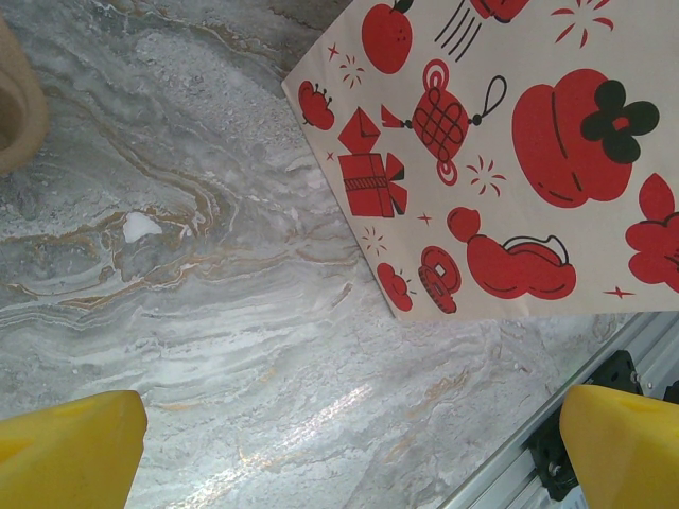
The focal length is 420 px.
**Question:** What's the depth to the bag at <509, 159> (meters)? Digits only.
**Answer:** 0.198

**Question:** Checking: how far is the metal rail at <514, 480> from the bag at <509, 159> (meters)? Digits only.
**Answer:** 0.332

**Question:** Can you measure the point at <457, 409> to the point at <429, 214> (meters)? Digits only.
**Answer:** 0.200

**Question:** Is it the case that the point at <383, 401> is closer to the camera than the metal rail at <514, 480>? Answer yes or no.
**Answer:** Yes

**Question:** In this picture, how far from the camera is the point at <564, 137> (meters)? Digits only.
**Answer:** 0.174

**Question:** Let me know the depth of the point at <429, 214>. (in meters) Digits only.
**Answer:** 0.257

